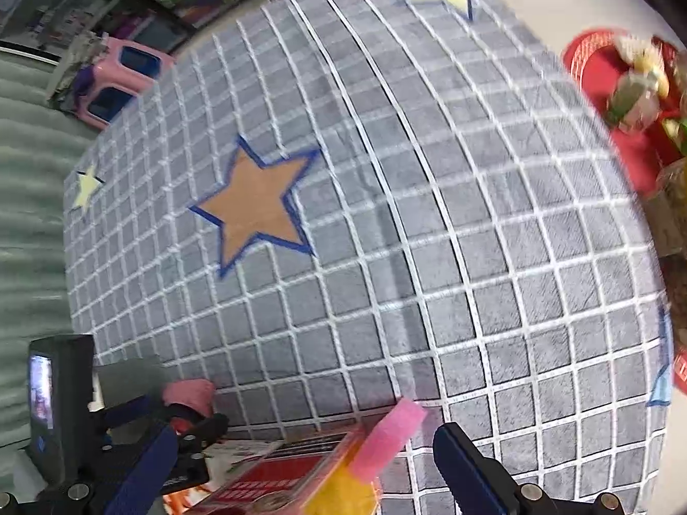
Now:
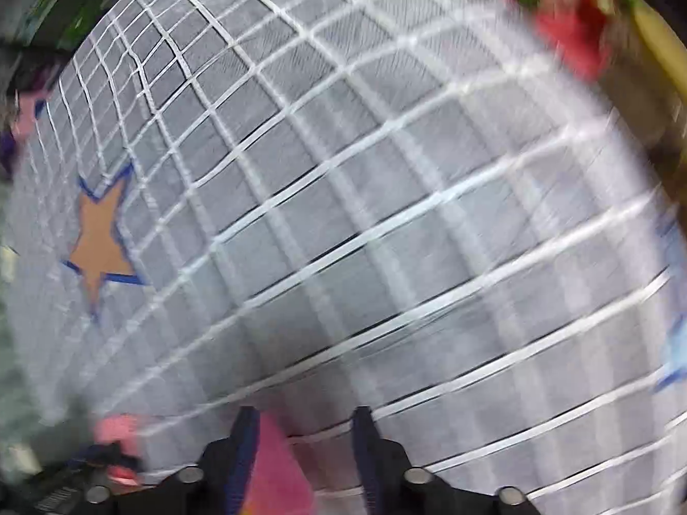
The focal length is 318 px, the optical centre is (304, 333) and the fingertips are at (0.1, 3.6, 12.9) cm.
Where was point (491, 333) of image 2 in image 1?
[564, 350]
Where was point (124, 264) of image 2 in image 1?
[288, 231]
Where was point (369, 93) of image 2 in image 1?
[529, 186]
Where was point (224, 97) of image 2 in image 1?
[428, 140]
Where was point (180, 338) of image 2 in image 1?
[334, 307]
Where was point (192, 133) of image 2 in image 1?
[396, 155]
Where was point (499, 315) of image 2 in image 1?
[571, 340]
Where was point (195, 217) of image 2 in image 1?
[389, 219]
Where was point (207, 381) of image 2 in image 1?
[353, 347]
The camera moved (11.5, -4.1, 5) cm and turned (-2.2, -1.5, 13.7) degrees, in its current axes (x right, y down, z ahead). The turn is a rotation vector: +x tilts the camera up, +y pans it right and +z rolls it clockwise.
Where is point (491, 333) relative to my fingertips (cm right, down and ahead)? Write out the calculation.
Same point in image 1: (564, 350)
Lens distortion: too large to triangulate
Estimated depth ≈ 12.6 cm
Right of the camera ≈ 8.5 cm
Down from the camera ≈ 0.0 cm
From the fingertips = (right, down, depth) - fingertips = (8.5, 0.0, 12.6) - (0.1, 3.6, 12.9) = (8.4, -3.6, -0.3) cm
Between the fingers? no
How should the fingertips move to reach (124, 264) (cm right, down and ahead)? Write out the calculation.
Same point in image 1: (288, 231)
Lens distortion: too large to triangulate
Estimated depth ≈ 22.2 cm
Right of the camera ≈ -14.5 cm
Down from the camera ≈ -5.5 cm
From the fingertips = (right, down, depth) - fingertips = (-14.5, -5.5, 22.2) - (0.1, 3.6, 12.9) = (-14.6, -9.1, 9.3) cm
Between the fingers? no
